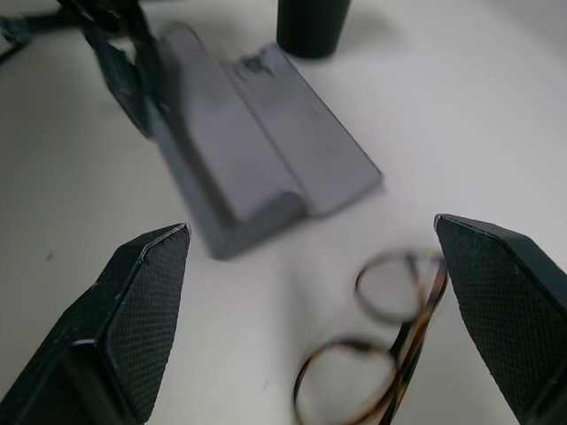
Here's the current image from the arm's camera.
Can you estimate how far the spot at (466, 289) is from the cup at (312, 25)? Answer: around 27.6 cm
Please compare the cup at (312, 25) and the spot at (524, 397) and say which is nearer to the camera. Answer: the spot at (524, 397)
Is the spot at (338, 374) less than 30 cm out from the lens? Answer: yes
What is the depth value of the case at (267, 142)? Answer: around 21.6 cm
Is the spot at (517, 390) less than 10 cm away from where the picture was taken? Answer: yes
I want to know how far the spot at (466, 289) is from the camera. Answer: around 8.6 cm
